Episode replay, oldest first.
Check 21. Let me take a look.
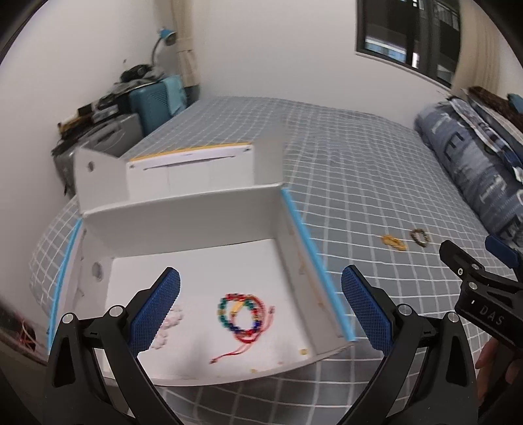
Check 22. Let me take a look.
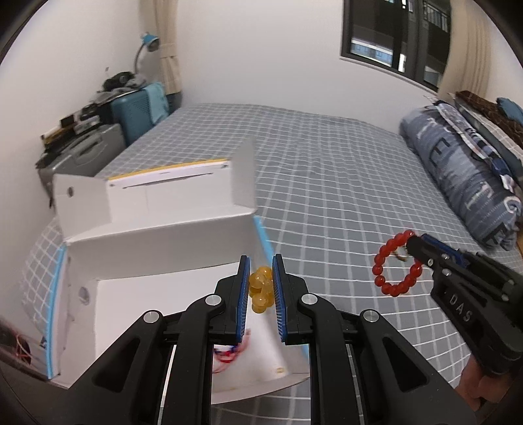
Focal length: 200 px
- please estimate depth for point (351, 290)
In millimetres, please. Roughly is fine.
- The camera sees point (351, 290) at a depth of 327mm.
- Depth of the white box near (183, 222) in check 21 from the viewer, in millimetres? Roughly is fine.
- The camera is separated from the white box near (183, 222) in check 21 by 296mm.
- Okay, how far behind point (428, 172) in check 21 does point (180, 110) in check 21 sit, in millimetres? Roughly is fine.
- Relative to the camera, point (180, 110) in check 21 is deeper than point (428, 172) in check 21 by 393mm.
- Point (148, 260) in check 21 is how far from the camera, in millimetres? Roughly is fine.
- Seen from the camera, point (148, 260) in check 21 lies at a depth of 319mm.
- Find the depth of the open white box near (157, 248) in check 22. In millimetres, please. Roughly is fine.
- The open white box near (157, 248) in check 22 lies at roughly 284mm from the camera.
